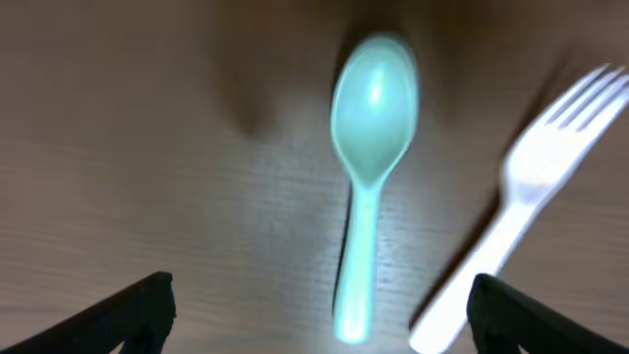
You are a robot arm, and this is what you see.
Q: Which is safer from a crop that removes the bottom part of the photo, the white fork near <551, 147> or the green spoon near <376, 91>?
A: the green spoon
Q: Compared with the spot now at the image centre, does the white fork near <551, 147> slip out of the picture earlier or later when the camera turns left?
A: earlier
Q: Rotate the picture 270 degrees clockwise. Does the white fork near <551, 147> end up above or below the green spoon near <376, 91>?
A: above
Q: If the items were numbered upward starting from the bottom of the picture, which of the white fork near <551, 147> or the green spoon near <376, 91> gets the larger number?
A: the green spoon
